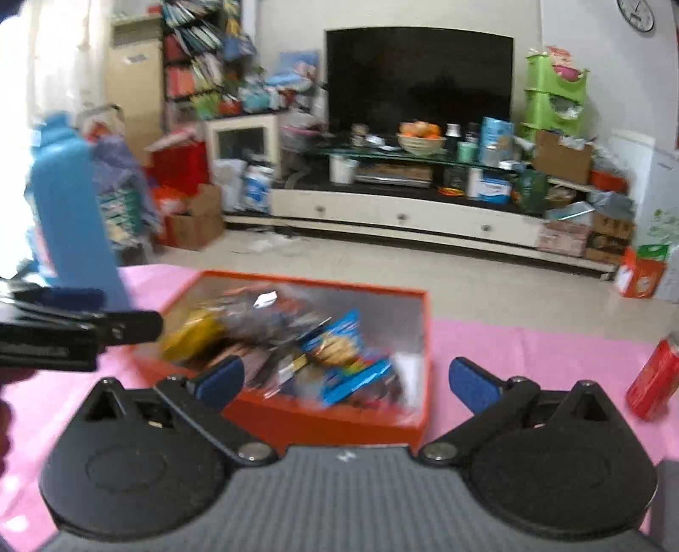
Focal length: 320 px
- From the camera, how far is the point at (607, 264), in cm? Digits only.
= 121.9
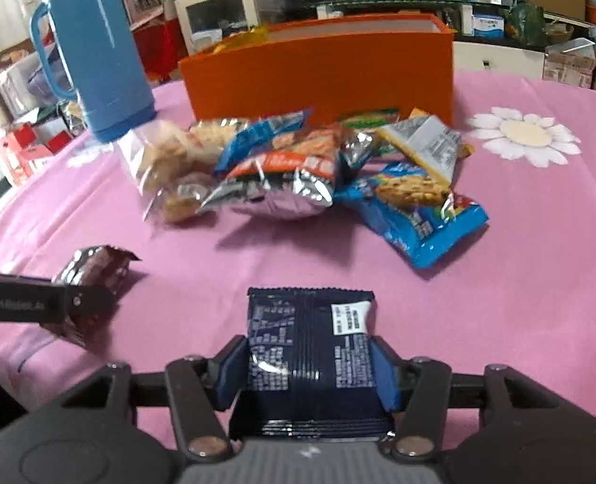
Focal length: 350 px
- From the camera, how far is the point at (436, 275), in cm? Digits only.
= 19.0
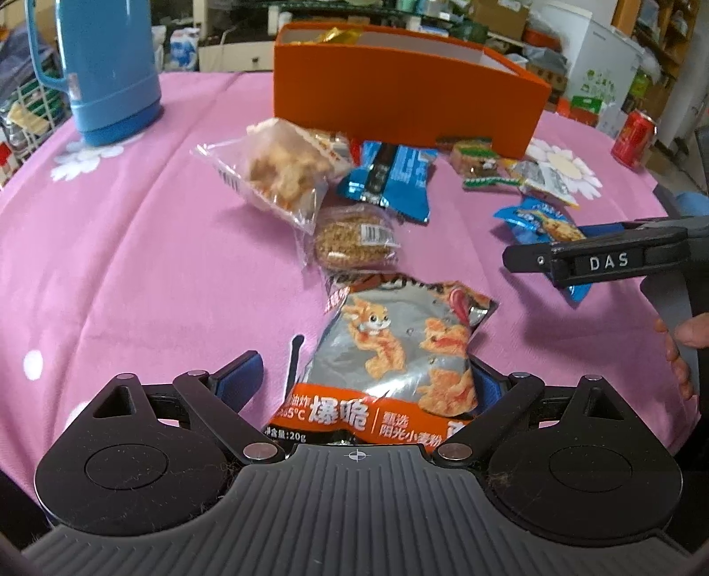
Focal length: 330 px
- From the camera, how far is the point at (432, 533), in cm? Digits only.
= 4.0
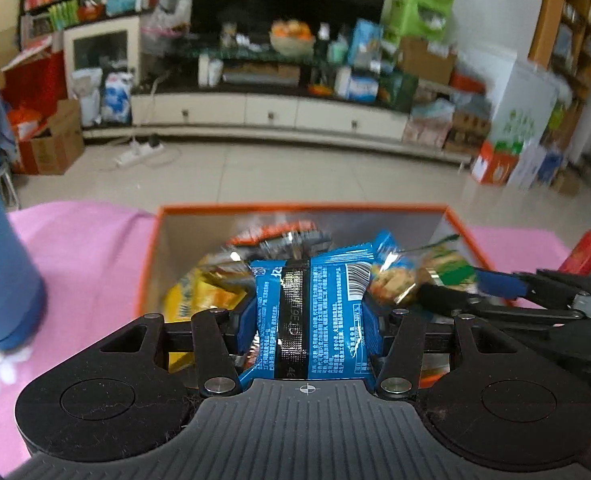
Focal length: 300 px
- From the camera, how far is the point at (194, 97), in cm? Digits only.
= 118.6
